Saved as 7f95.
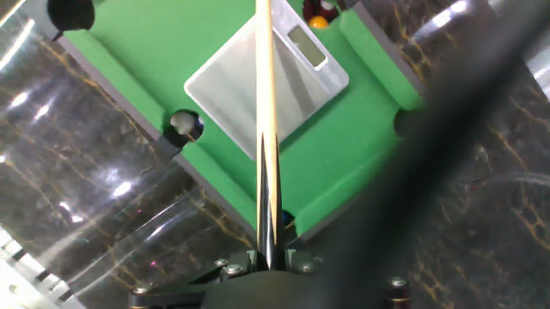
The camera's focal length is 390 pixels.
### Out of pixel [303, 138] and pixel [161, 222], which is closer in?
pixel [303, 138]

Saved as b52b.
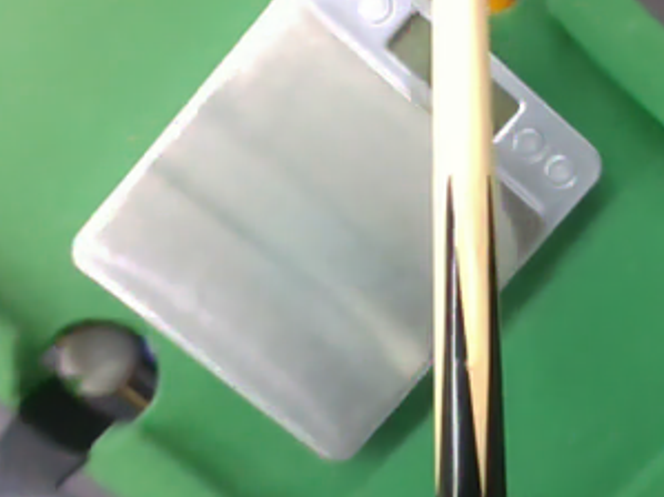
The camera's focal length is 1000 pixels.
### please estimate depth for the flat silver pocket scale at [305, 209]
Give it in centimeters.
29.8

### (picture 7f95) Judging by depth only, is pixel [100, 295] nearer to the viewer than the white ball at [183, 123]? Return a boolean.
False

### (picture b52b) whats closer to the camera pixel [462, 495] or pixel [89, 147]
pixel [462, 495]

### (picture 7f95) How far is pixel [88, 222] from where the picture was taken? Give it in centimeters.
48.1

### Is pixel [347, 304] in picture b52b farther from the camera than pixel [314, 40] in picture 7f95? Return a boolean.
False

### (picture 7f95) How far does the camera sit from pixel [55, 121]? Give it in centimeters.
44.6

